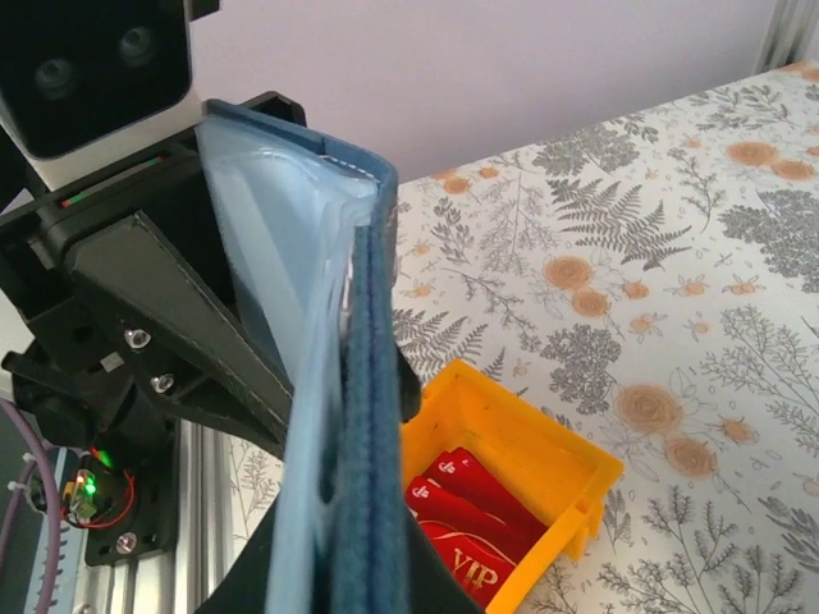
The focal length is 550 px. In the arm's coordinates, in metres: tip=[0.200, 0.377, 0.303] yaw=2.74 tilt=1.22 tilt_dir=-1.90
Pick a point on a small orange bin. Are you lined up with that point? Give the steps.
Small orange bin: pixel (559, 473)
Spot straight below the gripper: below the image
Offset right in the image ≈ 0.080 m
Offset up in the image ≈ 0.121 m
Image right, in the arm's axes = (cos(yaw), sin(yaw)) = (cos(2.74), sin(2.74)) = (-0.920, 0.391)
Image up, in the arm's axes = (-sin(yaw), cos(yaw)) = (-0.391, -0.920)
Move = offset right · image right + offset up · image up = 0.080 · (-0.920, 0.391) + 0.121 · (-0.391, -0.920) = (-0.121, -0.080) m
New position = tip + move = (0.200, 0.377) + (-0.121, -0.080) = (0.079, 0.297) m
Distance to move = √((-0.121)² + (-0.080)²) = 0.145 m
Lined up (within 0.02 m)? 0.145 ≥ 0.02, so no
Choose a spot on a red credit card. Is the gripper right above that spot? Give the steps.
Red credit card: pixel (476, 563)
Spot straight below the gripper: below the image
Offset right in the image ≈ 0.023 m
Offset up in the image ≈ 0.082 m
Image right, in the arm's axes = (cos(yaw), sin(yaw)) = (cos(2.74), sin(2.74)) = (-0.920, 0.391)
Image up, in the arm's axes = (-sin(yaw), cos(yaw)) = (-0.391, -0.920)
Move = offset right · image right + offset up · image up = 0.023 · (-0.920, 0.391) + 0.082 · (-0.391, -0.920) = (-0.053, -0.066) m
New position = tip + move = (0.200, 0.377) + (-0.053, -0.066) = (0.147, 0.311) m
Distance to move = √((-0.053)² + (-0.066)²) = 0.085 m
Lined up (within 0.02 m)? 0.085 ≥ 0.02, so no
